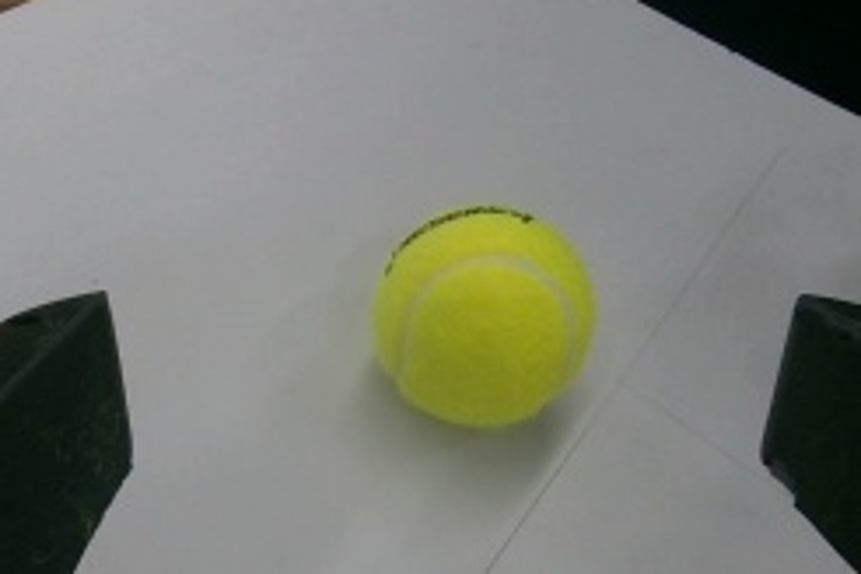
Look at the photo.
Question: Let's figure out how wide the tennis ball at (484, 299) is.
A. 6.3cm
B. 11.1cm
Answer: A. 6.3cm

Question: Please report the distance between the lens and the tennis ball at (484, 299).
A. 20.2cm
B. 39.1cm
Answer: A. 20.2cm

